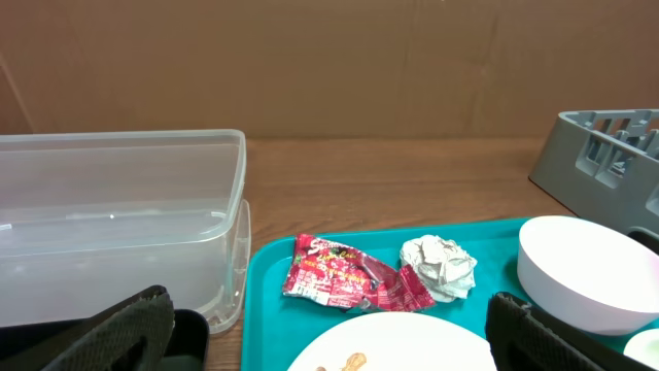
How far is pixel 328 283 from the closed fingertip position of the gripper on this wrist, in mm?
210

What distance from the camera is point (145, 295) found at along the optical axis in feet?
0.28

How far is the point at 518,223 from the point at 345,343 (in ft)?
0.87

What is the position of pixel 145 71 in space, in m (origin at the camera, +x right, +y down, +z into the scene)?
(-0.306, -0.190, 0.549)

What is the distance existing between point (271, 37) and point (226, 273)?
41.9 centimetres

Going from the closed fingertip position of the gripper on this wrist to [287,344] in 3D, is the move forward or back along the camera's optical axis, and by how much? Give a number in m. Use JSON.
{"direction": "forward", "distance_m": 0.168}

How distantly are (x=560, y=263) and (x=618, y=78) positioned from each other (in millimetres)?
539

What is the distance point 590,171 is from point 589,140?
3.9 centimetres

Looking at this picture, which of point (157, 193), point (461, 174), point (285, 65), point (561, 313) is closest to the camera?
point (561, 313)

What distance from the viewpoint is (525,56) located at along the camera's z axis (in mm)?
580

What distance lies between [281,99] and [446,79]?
294 millimetres

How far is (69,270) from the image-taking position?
21.5cm

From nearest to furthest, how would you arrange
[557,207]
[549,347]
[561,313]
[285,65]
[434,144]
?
[549,347], [561,313], [557,207], [285,65], [434,144]

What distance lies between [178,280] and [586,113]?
22.17 inches

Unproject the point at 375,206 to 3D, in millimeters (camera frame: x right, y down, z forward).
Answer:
(58, 26, 440)

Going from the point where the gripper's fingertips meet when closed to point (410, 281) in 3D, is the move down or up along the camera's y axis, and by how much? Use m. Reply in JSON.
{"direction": "down", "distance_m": 0.047}

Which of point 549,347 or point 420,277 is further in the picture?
point 420,277

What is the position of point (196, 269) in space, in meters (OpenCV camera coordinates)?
(-0.093, 0.058, 0.231)

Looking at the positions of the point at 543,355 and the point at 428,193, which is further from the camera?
the point at 428,193

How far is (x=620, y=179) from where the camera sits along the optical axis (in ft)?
1.25

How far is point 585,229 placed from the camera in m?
0.33

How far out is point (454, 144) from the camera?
0.62 meters

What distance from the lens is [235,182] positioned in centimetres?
28.2

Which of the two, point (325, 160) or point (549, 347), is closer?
point (549, 347)

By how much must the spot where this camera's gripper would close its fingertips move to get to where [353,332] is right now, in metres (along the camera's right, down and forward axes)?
(0.019, 0.078, 0.161)

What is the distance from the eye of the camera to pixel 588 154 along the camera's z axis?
16.71 inches

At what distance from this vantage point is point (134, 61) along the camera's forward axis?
21.26 inches
